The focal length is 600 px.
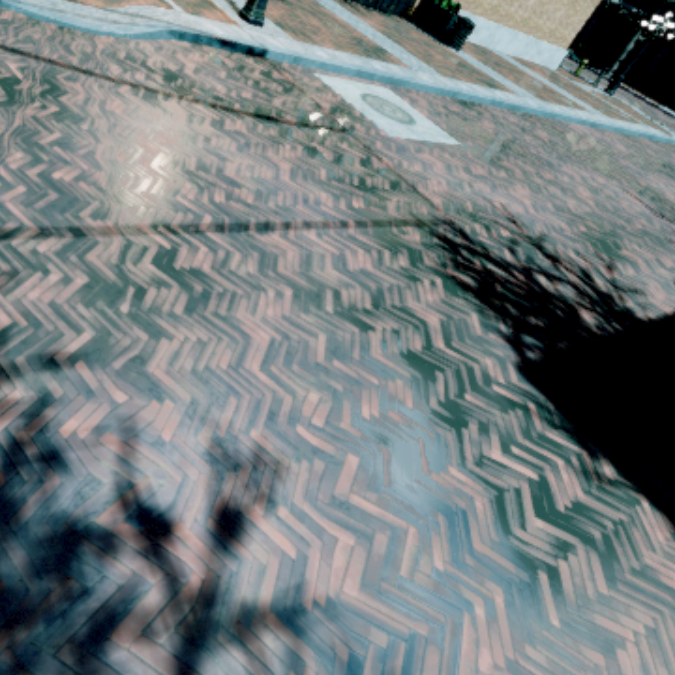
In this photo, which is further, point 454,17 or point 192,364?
point 454,17

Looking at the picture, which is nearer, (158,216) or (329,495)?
(329,495)

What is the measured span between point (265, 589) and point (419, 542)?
1071 millimetres

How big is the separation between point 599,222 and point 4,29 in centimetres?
965

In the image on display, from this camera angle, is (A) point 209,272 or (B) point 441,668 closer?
(B) point 441,668

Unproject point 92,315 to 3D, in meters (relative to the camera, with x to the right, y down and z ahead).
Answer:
(-1.57, -0.14, 3.63)

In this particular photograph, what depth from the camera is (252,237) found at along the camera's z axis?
5239mm

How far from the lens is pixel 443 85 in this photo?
13.5m

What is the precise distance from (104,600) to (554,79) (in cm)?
2603

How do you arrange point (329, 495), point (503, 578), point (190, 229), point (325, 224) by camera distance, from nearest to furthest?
point (329, 495)
point (503, 578)
point (190, 229)
point (325, 224)

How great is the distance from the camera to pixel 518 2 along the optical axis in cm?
2249

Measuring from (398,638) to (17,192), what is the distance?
380 cm

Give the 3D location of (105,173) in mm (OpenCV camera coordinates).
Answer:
(-2015, -1432, 4856)

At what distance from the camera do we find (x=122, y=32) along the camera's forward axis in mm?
7304

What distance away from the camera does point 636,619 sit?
4.17 meters

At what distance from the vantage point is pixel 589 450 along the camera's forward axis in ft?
17.5

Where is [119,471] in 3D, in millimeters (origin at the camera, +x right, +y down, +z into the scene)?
(-1120, 676, 2992)

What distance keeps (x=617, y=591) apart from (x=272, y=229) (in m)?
3.66

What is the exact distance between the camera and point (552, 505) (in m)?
4.58

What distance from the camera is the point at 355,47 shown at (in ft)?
41.7

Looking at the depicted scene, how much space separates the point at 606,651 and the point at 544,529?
72 cm

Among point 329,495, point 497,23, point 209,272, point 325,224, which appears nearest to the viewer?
point 329,495

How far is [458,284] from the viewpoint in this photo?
652cm
